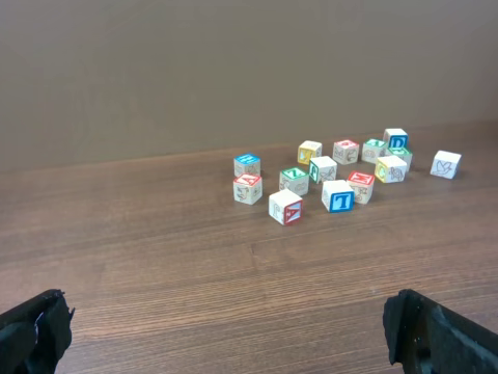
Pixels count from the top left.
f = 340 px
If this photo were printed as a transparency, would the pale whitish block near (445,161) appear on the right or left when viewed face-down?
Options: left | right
left
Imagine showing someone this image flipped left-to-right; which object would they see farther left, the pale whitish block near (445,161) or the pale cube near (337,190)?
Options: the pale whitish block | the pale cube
the pale whitish block
